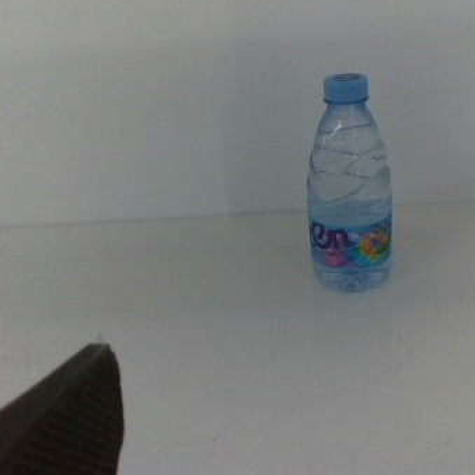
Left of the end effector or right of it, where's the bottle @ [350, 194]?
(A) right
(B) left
(A)
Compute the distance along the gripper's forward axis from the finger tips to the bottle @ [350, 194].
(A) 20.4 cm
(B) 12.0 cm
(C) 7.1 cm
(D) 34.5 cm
(D)
